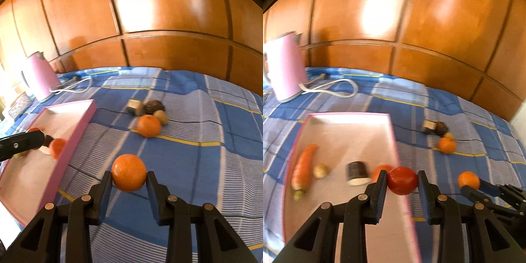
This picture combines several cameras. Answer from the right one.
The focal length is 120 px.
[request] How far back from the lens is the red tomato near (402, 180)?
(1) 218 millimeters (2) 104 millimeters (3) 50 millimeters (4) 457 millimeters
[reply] (2) 104 millimeters
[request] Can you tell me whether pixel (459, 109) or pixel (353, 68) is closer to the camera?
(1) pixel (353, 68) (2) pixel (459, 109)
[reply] (2) pixel (459, 109)
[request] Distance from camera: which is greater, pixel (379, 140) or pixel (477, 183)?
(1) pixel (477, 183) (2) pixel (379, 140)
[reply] (2) pixel (379, 140)
